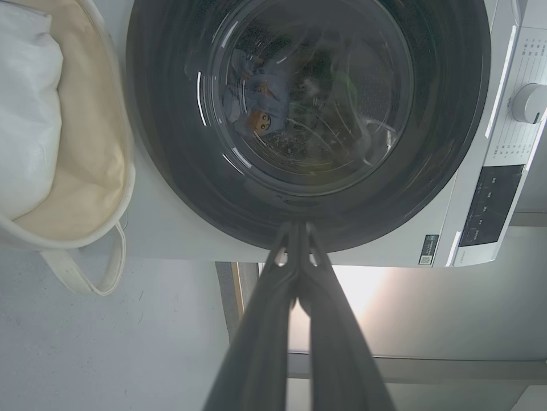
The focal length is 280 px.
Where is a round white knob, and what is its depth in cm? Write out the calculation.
Position in the image: (532, 104)
Edge pixels: (529, 123), (536, 83)
Size in pixels = √((536 - 529)² + (123 - 83)²) = 41 px
Real size ≈ 6.2 cm
Distance = focal length × real size / size in pixels = 280 × 6.2 / 41 = 42.3 cm
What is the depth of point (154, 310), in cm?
90.5
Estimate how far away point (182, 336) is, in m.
1.108
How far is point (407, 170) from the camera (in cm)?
43.9
